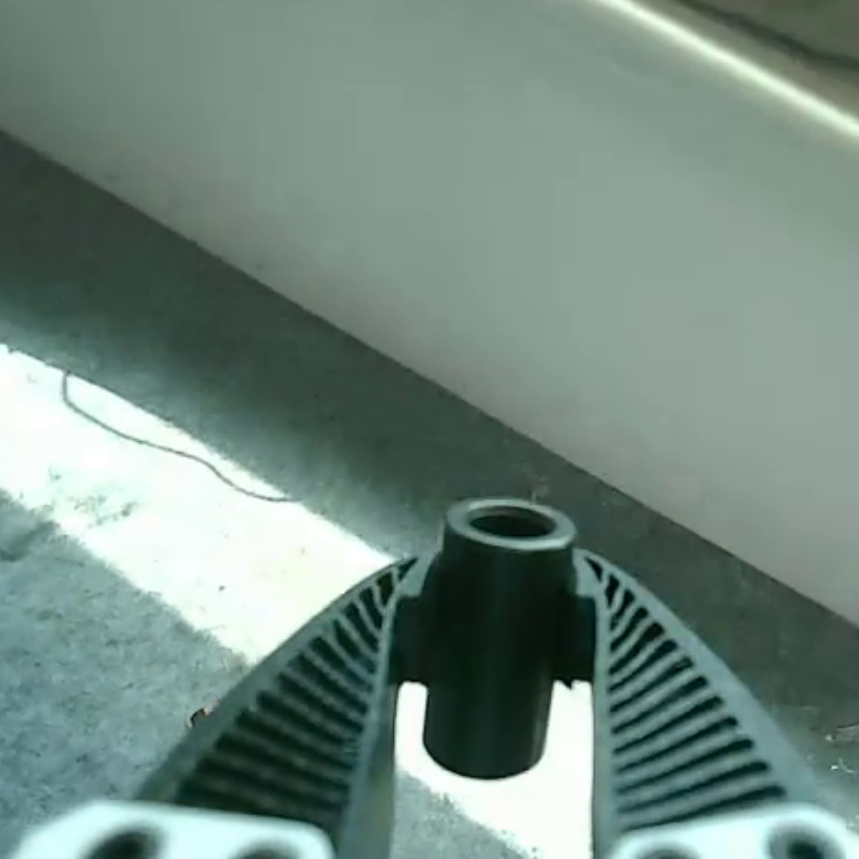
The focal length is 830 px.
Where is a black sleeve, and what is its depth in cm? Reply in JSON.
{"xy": [494, 638], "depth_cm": 11.7}
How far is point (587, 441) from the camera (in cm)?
52.1
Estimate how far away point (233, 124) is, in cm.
49.1
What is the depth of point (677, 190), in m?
0.397
